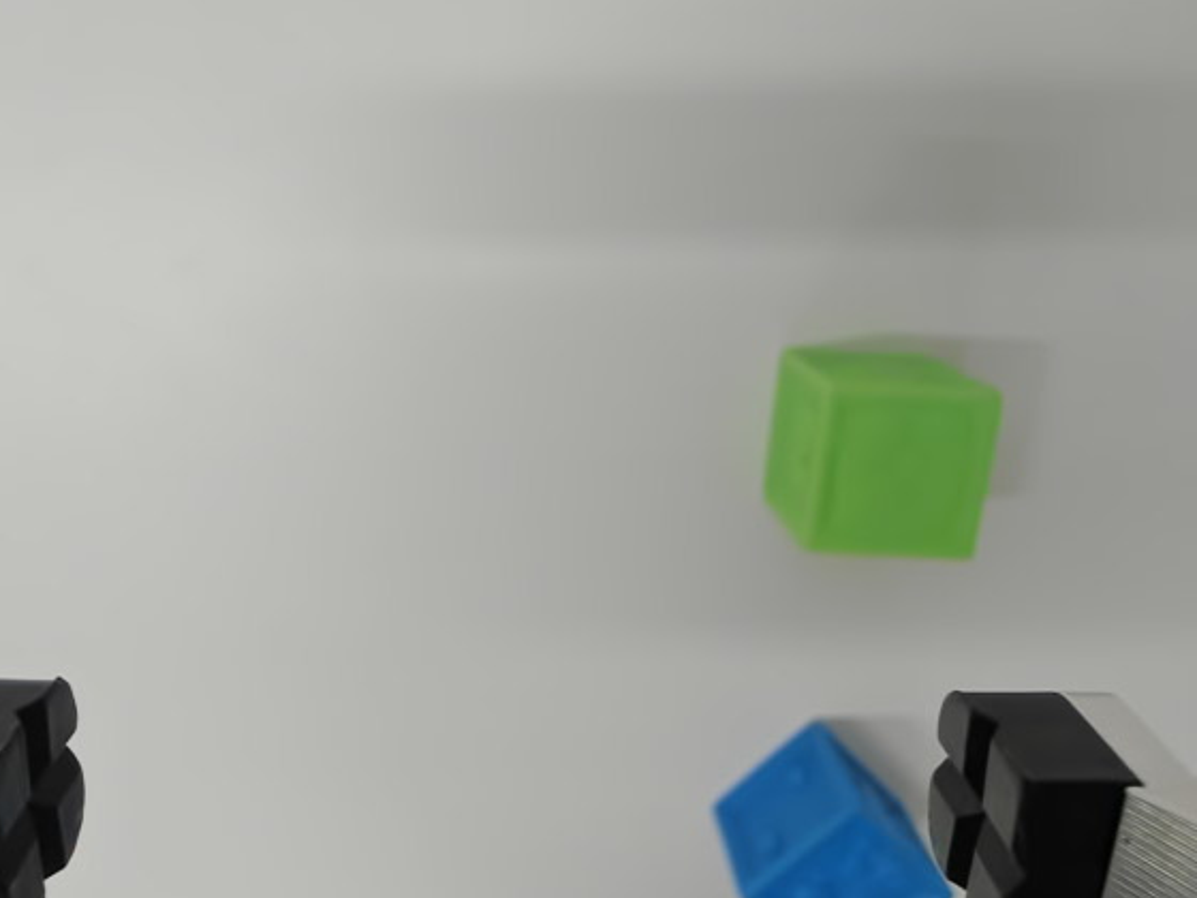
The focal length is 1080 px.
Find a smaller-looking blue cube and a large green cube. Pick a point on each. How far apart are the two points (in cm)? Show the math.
Smaller-looking blue cube: at (828, 854), depth ≈ 36.8 cm
Large green cube: at (885, 437), depth ≈ 33.9 cm
Gap in the image plane ≈ 14.2 cm
Depth gap = 36.8 − 33.9 = 2.9 cm
Straight-line distance = √(gap in the image plane² + depth gap²) = √(14.2² + 2.9²) = 14.5 cm
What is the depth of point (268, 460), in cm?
38.6
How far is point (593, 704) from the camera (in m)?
0.41
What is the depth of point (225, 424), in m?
0.38
